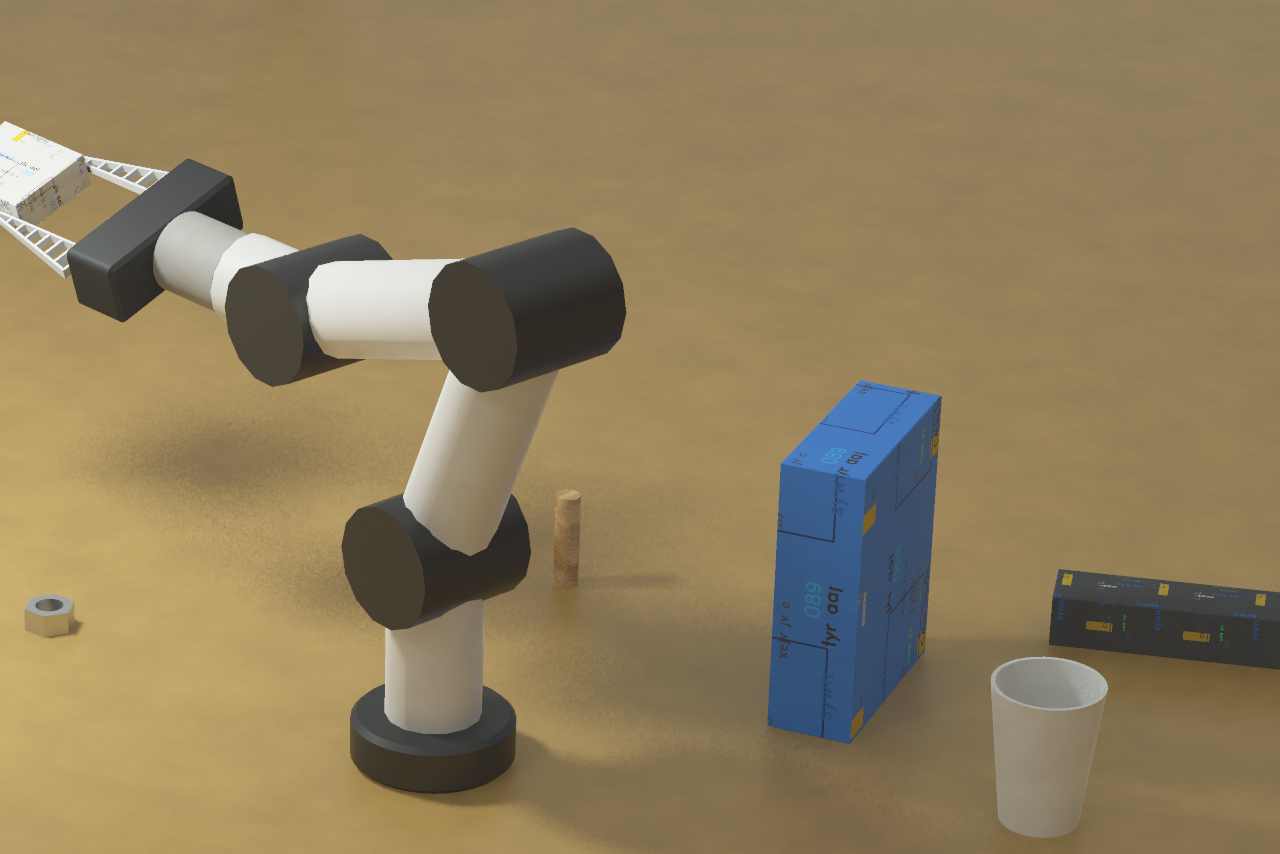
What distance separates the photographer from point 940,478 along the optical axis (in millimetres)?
3582

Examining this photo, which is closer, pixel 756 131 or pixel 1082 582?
pixel 1082 582

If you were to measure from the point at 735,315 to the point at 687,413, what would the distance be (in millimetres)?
212

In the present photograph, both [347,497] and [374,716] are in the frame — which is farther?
[347,497]

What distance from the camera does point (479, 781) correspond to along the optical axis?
121.69 inches

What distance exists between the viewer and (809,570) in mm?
3132

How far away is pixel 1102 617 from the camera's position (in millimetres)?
3306

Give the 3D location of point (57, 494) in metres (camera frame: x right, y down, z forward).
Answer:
(-0.446, 0.052, 3.499)

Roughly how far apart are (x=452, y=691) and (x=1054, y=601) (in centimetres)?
48.6

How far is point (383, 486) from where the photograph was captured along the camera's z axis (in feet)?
11.591

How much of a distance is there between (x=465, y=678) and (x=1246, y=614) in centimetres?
59.4

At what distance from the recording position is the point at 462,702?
10.134 ft

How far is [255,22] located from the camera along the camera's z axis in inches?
177.67

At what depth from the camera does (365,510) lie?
3.038 metres

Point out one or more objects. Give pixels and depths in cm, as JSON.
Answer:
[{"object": "cup", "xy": [1044, 741], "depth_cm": 302.0}, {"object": "nut", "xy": [49, 615], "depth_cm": 327.3}]

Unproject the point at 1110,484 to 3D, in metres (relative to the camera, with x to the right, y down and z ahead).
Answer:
(0.369, 0.045, 3.582)

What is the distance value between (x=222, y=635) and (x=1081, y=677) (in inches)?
25.11

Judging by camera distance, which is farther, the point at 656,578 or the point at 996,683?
the point at 656,578
